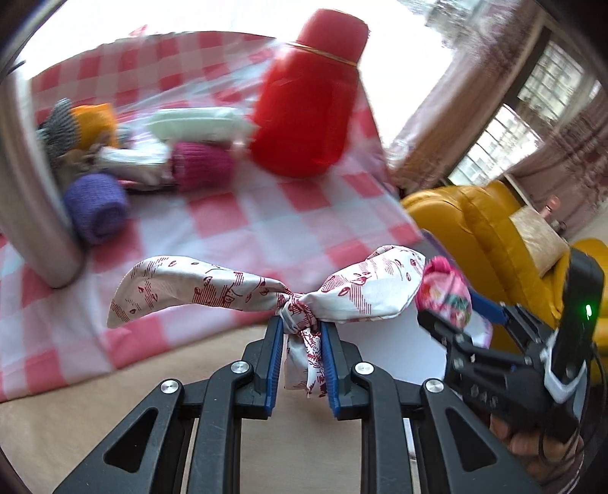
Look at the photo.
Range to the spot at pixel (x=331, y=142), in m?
0.253 meters.
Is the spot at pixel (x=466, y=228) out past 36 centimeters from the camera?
Yes.
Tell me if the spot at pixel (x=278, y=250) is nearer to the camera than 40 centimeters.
Yes.
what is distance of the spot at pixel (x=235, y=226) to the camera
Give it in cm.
22.7 centimeters.
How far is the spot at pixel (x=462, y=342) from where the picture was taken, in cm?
13.0 centimeters.
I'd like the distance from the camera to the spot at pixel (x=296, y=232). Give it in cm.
24.7 centimeters.
